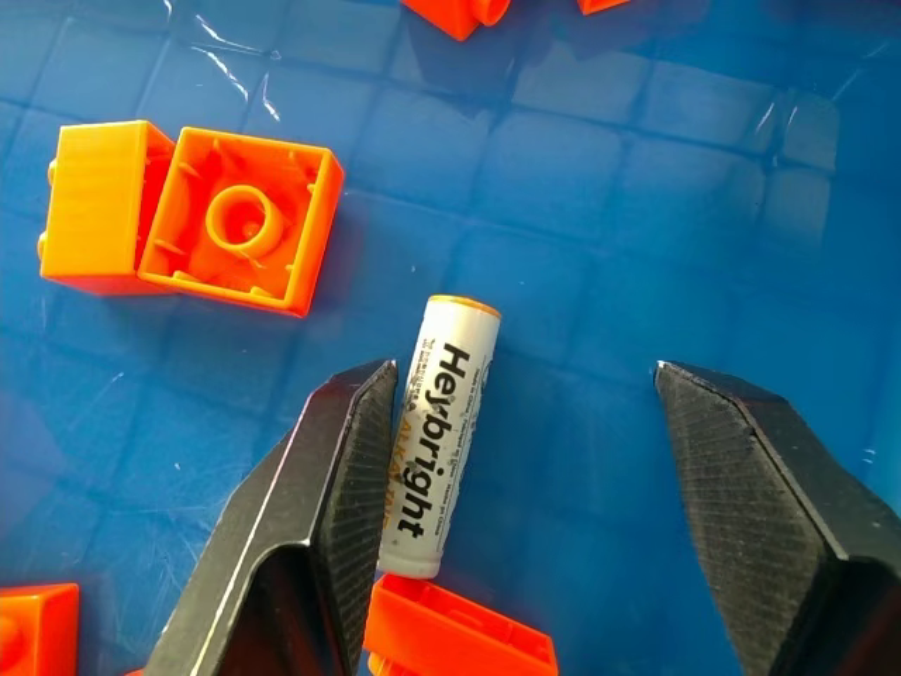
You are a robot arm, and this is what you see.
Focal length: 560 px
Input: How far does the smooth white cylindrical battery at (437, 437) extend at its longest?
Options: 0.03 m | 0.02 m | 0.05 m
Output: 0.05 m
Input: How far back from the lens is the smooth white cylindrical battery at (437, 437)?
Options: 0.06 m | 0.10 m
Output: 0.10 m
